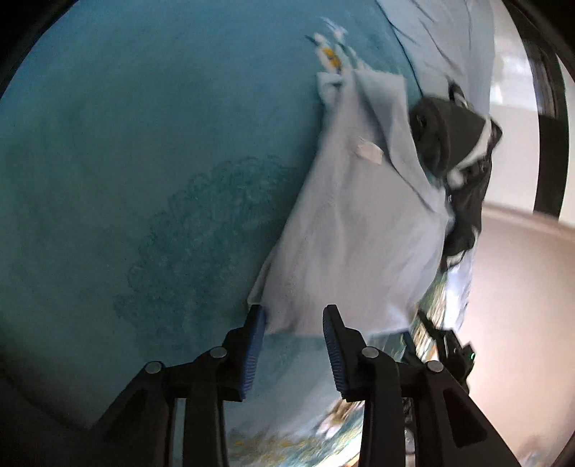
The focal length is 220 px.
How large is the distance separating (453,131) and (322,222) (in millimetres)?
295

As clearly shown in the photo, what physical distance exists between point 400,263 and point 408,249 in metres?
0.020

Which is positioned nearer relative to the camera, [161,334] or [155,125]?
[155,125]

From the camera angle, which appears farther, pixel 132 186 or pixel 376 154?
pixel 376 154

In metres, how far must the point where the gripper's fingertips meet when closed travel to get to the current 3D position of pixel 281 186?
0.077

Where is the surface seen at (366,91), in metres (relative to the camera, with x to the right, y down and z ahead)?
(0.070, -0.147, 0.156)

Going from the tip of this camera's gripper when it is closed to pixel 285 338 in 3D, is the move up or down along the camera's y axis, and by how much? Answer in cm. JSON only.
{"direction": "down", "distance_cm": 3.5}

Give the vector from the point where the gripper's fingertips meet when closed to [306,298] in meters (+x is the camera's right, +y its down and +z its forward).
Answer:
(0.012, 0.000, 0.029)

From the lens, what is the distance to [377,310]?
234mm

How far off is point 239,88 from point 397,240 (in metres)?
0.206

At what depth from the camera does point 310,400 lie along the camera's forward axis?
212 mm

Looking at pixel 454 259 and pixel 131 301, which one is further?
pixel 454 259

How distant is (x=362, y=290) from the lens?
0.680ft

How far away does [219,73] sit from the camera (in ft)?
0.303

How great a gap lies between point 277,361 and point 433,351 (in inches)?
44.02

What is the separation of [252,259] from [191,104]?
99 mm

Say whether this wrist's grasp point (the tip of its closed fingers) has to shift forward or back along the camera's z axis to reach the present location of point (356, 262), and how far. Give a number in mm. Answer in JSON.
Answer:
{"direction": "forward", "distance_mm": 60}

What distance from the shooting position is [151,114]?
7.8cm

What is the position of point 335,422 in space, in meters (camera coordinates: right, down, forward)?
(0.075, 0.288, 0.281)

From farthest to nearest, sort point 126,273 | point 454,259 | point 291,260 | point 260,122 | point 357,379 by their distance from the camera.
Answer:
point 454,259, point 291,260, point 260,122, point 126,273, point 357,379

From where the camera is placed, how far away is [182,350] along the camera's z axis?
0.370 ft

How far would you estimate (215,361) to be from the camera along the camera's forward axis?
72 mm

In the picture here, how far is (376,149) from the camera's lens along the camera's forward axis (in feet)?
0.577

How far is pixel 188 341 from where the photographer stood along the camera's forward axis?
0.115 metres

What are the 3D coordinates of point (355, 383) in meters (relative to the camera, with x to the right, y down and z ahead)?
(0.023, 0.047, 0.066)

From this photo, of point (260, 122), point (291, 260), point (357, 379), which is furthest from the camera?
point (291, 260)

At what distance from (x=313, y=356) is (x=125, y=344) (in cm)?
16.3
